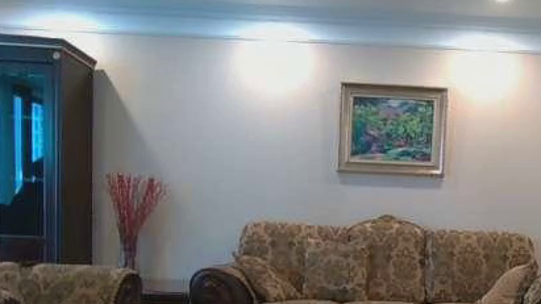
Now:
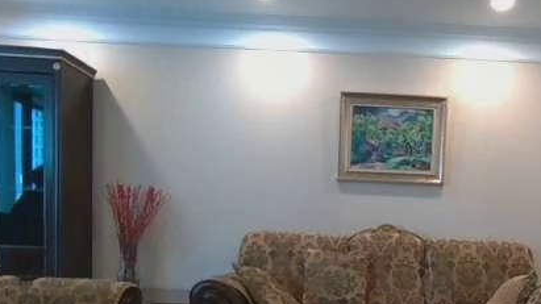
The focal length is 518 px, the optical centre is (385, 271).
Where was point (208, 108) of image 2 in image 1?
[208, 99]
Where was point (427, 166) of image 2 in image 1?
[427, 157]
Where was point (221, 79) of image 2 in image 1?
[222, 70]
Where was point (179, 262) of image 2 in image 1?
[179, 253]
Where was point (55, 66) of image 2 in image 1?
[55, 55]
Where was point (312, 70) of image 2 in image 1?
[313, 60]
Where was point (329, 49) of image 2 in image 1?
[330, 39]
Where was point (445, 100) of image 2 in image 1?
[445, 91]
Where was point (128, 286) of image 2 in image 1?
[128, 272]
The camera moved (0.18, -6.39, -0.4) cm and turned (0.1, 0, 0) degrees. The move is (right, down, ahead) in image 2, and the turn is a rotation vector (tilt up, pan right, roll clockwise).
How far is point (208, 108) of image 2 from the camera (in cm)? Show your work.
Same point in image 1: (208, 99)
Lens distortion: small
Corrected for the turn = (208, 99) rotated by (-0.1, 0, 0) degrees = (208, 100)
Disparity in y = 100 - 108 = -8 px, too small to triangulate
Depth by eye ≈ 377.2 cm
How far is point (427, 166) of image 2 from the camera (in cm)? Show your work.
Same point in image 1: (427, 157)
Lens distortion: small
Corrected for the turn = (427, 157) rotated by (-0.1, 0, 0) degrees = (427, 158)
Disparity in y = 158 - 166 = -8 px, too small to triangulate
Depth by eye ≈ 385.2 cm
